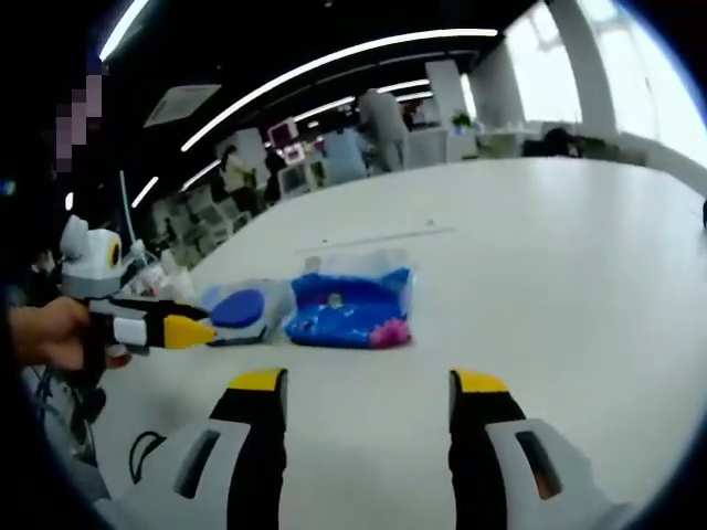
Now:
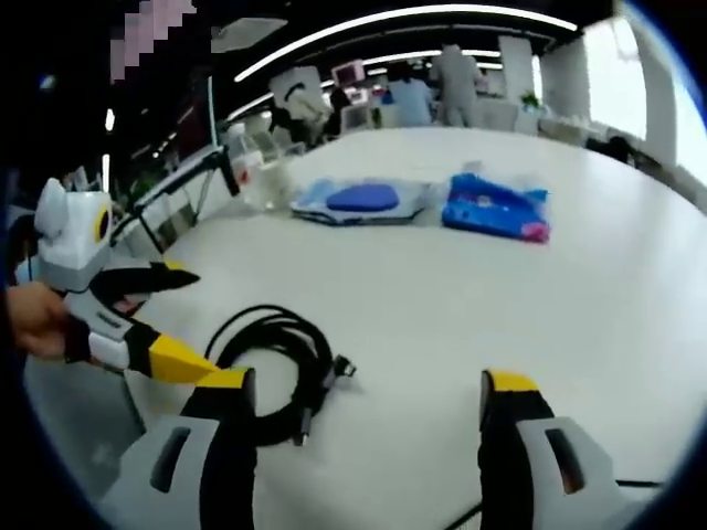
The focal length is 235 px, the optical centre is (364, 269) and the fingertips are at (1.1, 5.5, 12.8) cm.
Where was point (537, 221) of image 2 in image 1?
[396, 316]
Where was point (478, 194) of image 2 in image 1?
[329, 294]
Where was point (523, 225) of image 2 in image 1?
[375, 329]
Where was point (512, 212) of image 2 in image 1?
[366, 310]
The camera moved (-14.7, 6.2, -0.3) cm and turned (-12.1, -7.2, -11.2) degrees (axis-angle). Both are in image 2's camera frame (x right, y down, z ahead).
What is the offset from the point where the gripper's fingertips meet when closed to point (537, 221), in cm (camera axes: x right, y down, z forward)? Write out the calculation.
Same point in image 1: (396, 316)
Lens distortion: too large to triangulate
Depth ≈ 21.0 cm
Right of the camera ≈ 19.8 cm
Down from the camera ≈ -5.5 cm
Offset = (right, down, depth) − fingertips = (19.8, -5.5, 21.0) − (1.1, 5.5, 12.8) = (18.7, -11.0, 8.2) cm
If I closed now, would that point be between the fingertips? no
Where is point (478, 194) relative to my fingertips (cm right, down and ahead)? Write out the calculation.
Same point in image 1: (329, 294)
Lens distortion: too large to triangulate
Depth ≈ 25.5 cm
Right of the camera ≈ 14.2 cm
Down from the camera ≈ -9.2 cm
Offset = (right, down, depth) − fingertips = (14.2, -9.2, 25.5) − (1.1, 5.5, 12.8) = (13.1, -14.7, 12.7) cm
If I closed now, would that point be between the fingertips? no
